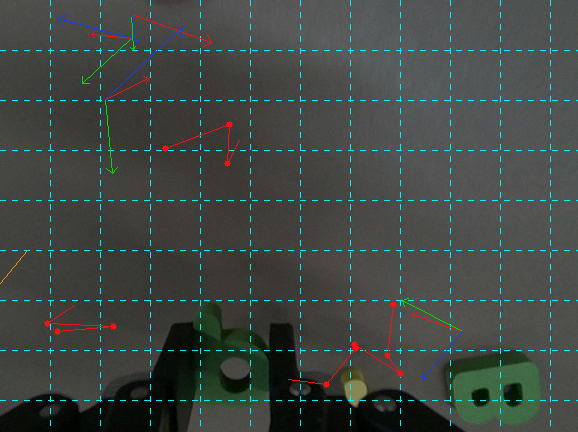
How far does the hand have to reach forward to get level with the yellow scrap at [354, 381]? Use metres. 0.041m from the fingertips.
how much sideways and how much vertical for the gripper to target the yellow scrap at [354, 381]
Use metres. Slide 0.049m right and 0.036m down.
